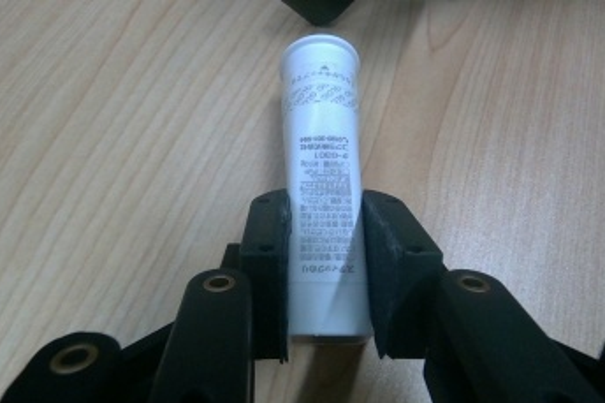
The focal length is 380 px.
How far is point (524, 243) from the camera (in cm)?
11.4
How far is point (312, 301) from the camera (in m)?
0.089
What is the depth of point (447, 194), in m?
0.122
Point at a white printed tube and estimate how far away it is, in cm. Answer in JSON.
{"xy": [328, 296], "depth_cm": 8.9}
